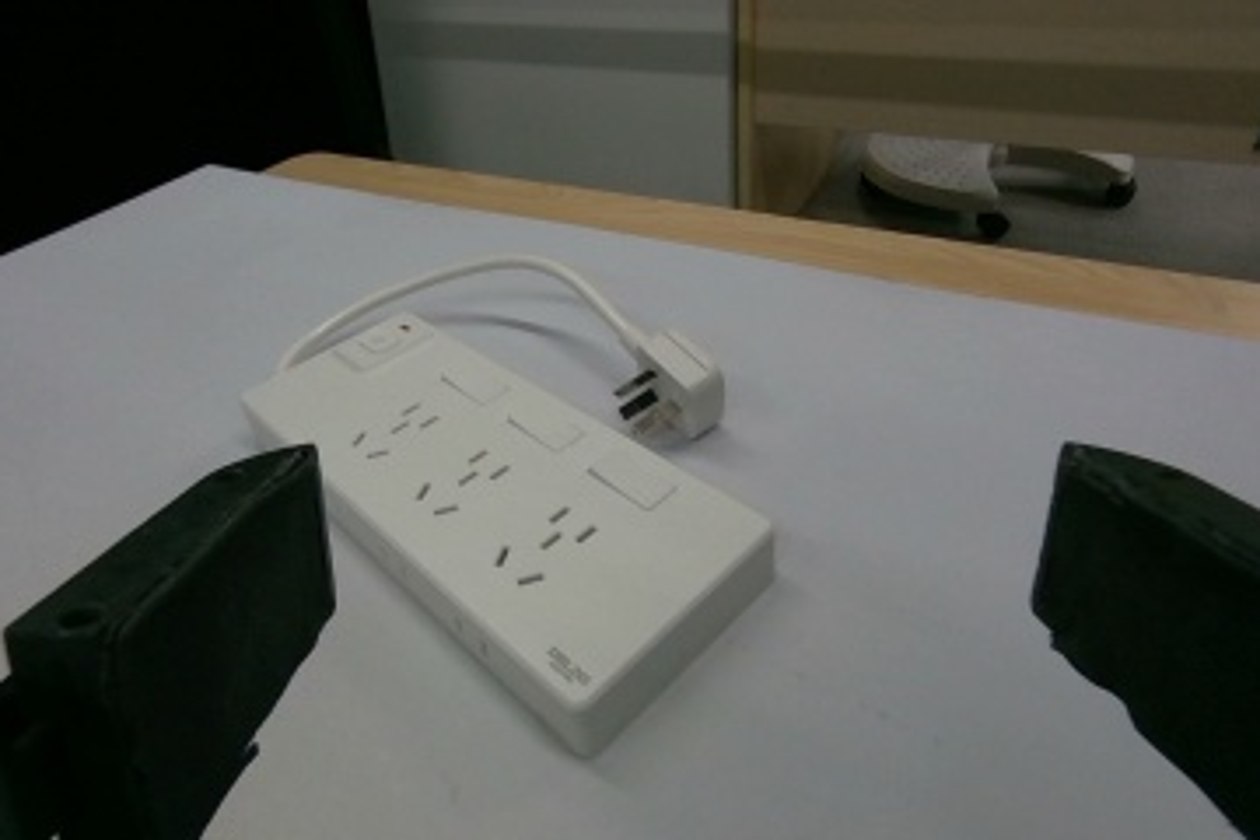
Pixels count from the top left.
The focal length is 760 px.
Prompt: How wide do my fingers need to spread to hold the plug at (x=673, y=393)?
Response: 3.7 cm

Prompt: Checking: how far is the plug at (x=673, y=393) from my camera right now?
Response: 28.9 cm

